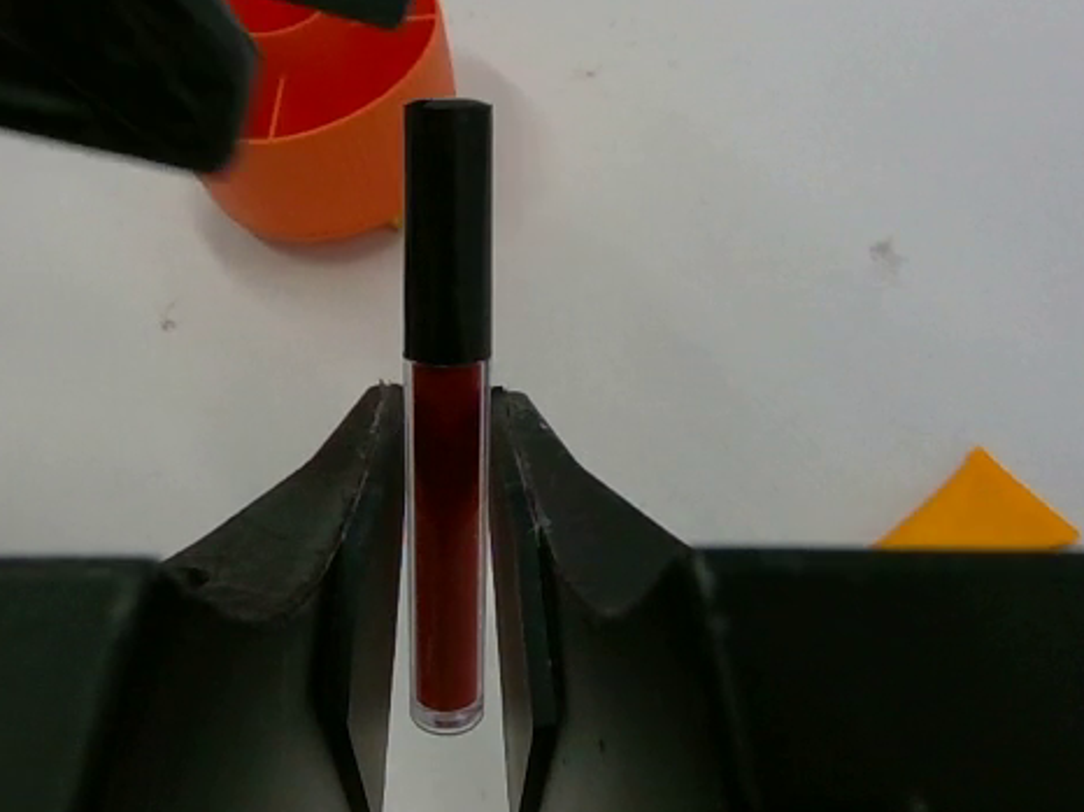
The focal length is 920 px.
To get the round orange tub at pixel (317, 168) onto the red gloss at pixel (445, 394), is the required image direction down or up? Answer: Down.
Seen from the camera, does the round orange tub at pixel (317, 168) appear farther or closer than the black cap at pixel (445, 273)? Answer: Farther.
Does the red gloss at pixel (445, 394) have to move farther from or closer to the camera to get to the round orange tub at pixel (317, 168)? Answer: Farther.
